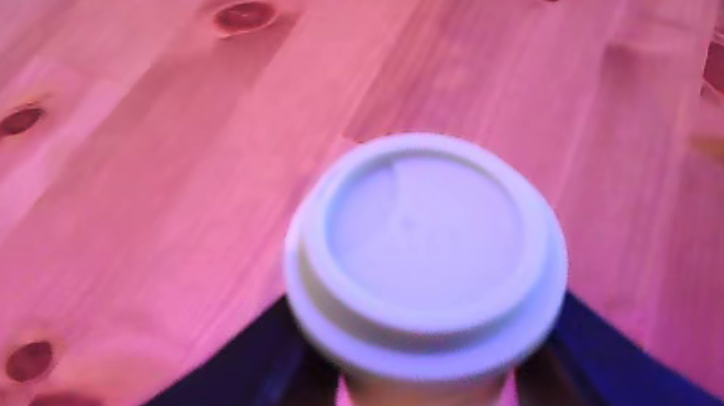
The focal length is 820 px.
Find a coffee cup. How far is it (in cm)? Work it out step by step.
Location: (429, 258)
Edge pixels: (345, 378), (502, 161)
Size in pixels = √((502 − 345)² + (378 − 161)²) = 268 px
True size ≈ 3.2 cm
Distance = focal length × true size ÷ size in pixels = 820 × 3.2 ÷ 268 = 9.8 cm
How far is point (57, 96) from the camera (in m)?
0.350
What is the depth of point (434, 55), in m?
0.384
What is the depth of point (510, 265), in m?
0.093
